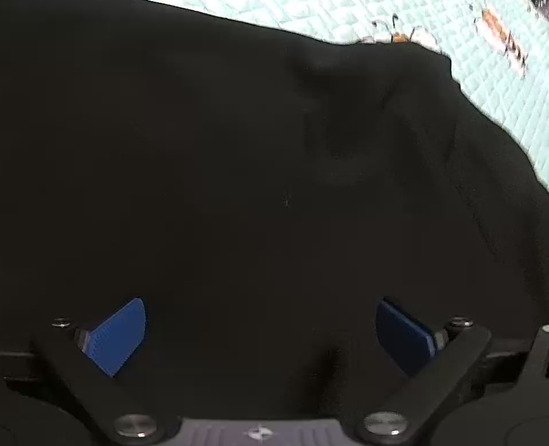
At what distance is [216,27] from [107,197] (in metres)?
0.107

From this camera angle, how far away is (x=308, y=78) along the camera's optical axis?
0.210 meters

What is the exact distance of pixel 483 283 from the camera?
23.5cm

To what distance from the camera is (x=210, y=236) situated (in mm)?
164

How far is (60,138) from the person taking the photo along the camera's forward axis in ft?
0.470

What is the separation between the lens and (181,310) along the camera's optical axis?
5.86 inches

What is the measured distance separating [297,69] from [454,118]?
0.115 m

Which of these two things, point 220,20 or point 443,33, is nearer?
point 220,20

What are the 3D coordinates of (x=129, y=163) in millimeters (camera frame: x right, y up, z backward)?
(-56, 23, -155)

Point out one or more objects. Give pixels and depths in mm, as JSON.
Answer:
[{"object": "black garment", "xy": [151, 166], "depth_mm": 160}]

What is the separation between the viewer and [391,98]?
0.731ft

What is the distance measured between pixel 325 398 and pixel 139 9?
0.196 m

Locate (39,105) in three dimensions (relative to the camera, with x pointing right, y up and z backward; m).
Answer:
(-0.092, 0.045, -0.142)

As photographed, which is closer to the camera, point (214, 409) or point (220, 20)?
point (214, 409)

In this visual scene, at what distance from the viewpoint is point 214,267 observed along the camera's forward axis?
0.527ft

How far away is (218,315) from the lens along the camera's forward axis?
6.11 inches

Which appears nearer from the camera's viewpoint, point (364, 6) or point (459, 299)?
point (459, 299)

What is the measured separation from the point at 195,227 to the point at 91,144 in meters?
0.052
